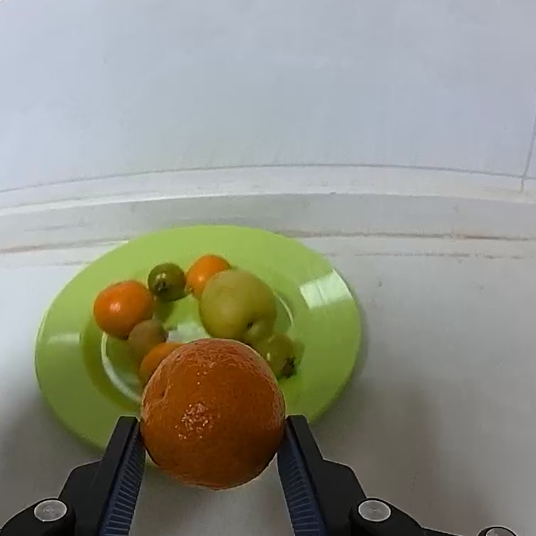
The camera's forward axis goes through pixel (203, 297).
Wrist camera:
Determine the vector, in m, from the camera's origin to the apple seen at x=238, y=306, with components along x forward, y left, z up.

(0.264, -0.017, 0.002)

